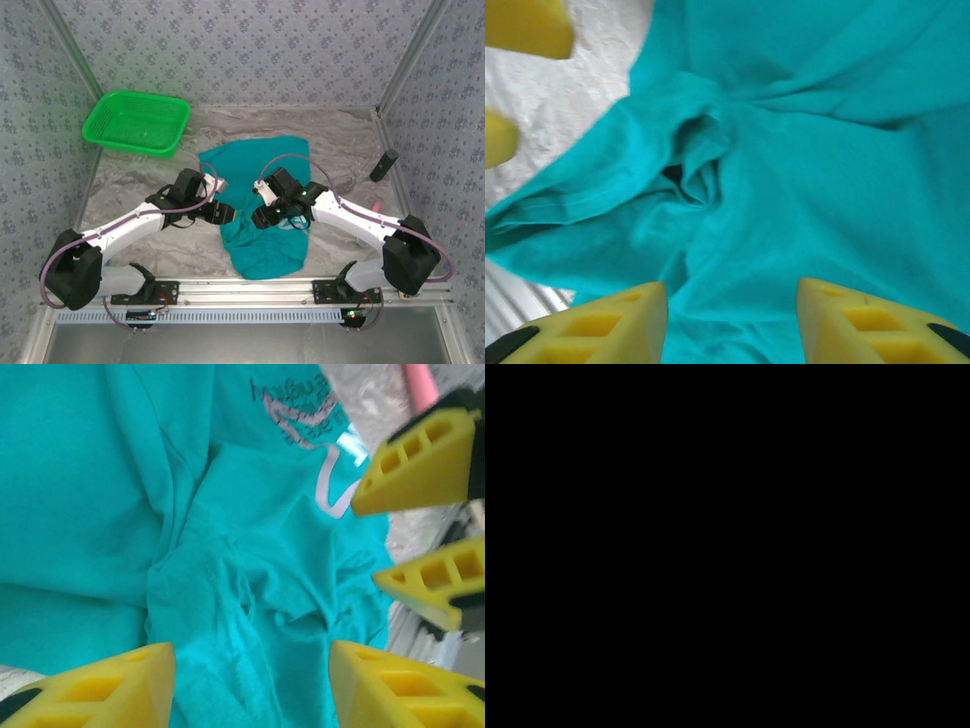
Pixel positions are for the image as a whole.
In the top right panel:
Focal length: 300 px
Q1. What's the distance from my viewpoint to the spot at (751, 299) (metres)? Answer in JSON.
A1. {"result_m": 0.142}

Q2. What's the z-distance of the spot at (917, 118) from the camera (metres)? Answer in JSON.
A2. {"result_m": 0.146}

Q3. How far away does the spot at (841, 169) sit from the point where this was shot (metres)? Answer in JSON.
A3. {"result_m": 0.145}

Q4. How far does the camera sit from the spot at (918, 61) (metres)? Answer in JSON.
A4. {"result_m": 0.144}

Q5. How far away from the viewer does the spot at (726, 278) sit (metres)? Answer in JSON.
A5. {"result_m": 0.142}

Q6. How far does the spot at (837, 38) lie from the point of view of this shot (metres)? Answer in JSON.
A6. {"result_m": 0.151}

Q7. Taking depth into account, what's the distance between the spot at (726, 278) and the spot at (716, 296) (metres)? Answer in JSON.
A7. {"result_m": 0.009}

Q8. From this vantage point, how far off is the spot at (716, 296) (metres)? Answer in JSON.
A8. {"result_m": 0.139}

